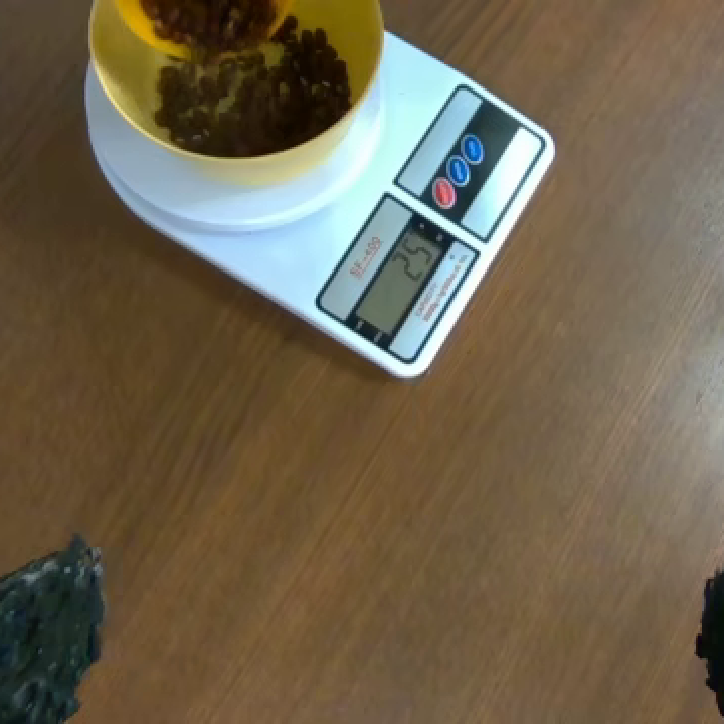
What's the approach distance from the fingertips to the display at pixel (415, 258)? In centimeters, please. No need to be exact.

24cm along the approach axis.

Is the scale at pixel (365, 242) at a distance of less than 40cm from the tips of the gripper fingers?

yep

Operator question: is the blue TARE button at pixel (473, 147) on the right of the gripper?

yep

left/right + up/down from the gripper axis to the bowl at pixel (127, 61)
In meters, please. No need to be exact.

You'd move 0.12m left and 0.07m up.

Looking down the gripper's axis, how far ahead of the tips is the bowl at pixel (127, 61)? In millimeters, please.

Approx. 238mm.

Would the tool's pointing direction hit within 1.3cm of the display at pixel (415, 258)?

nope

